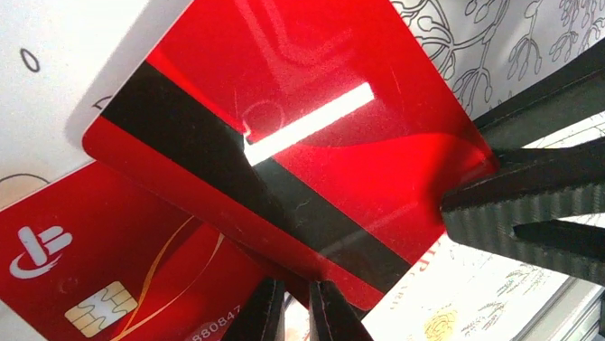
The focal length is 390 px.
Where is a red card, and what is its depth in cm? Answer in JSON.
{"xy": [120, 275], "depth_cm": 7.5}
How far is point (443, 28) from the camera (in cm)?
9.5
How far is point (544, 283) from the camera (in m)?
0.19
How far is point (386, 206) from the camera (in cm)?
9.5
